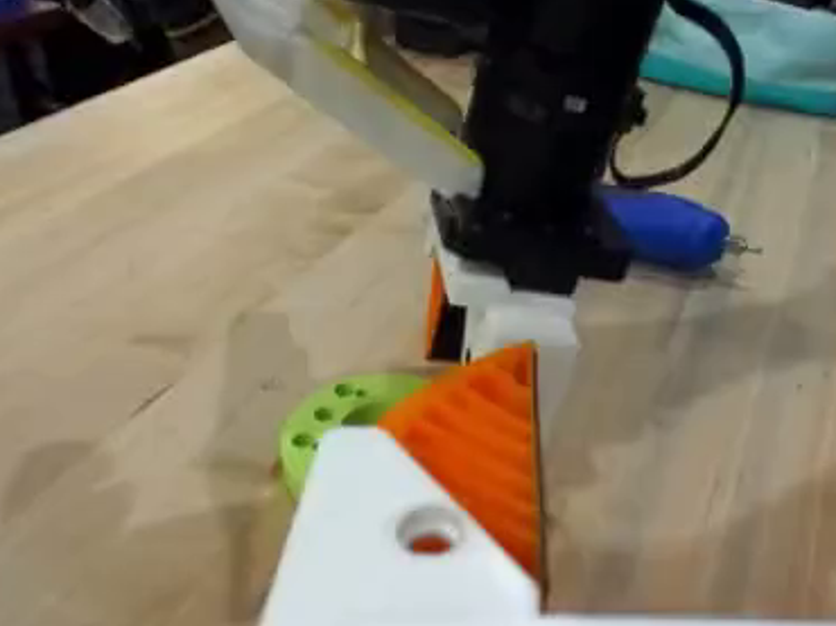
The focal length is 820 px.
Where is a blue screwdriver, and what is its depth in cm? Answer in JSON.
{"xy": [678, 231], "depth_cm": 52.3}
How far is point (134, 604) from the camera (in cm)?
31.5
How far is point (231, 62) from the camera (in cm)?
80.7
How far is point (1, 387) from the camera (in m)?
0.408
